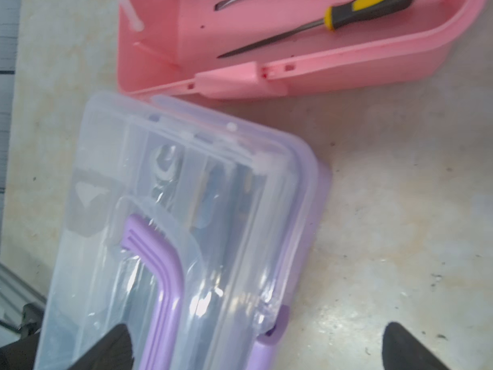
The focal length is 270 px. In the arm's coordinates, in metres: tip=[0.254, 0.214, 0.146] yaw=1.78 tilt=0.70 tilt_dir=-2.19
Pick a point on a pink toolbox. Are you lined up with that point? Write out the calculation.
Pink toolbox: pixel (463, 23)
Going straight down, the gripper lands at: (346, 242)
Gap right in the image ~ 0.067 m
Gap up in the image ~ 0.113 m
Image right, in the arm's axes = (cos(yaw), sin(yaw)) = (cos(1.78), sin(1.78)) = (-0.208, 0.978)
Image up, in the arm's axes = (-sin(yaw), cos(yaw)) = (-0.978, -0.208)
Move = gap right * image right + gap up * image up = 0.067 * (-0.208, 0.978) + 0.113 * (-0.978, -0.208) = (-0.124, 0.042) m
New position = tip + move = (0.254, 0.214) + (-0.124, 0.042) = (0.130, 0.256) m
Distance to move = sqrt((-0.124)**2 + 0.042**2) = 0.131 m
Lined up (within 0.02 m)? 0.131 >= 0.02, so no
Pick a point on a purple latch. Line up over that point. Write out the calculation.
Purple latch: pixel (271, 340)
Going straight down, the gripper lands at: (346, 242)
Gap right in the image ~ -0.023 m
Gap up in the image ~ -0.037 m
Image right, in the arm's axes = (cos(yaw), sin(yaw)) = (cos(1.78), sin(1.78)) = (-0.208, 0.978)
Image up, in the arm's axes = (-sin(yaw), cos(yaw)) = (-0.978, -0.208)
Move = gap right * image right + gap up * image up = -0.023 * (-0.208, 0.978) + (-0.037) * (-0.978, -0.208) = (0.041, -0.015) m
New position = tip + move = (0.254, 0.214) + (0.041, -0.015) = (0.295, 0.199) m
Distance to move = sqrt(0.041**2 + (-0.015)**2) = 0.044 m
Lined up to begin with (within 0.02 m)? 0.044 >= 0.02, so no
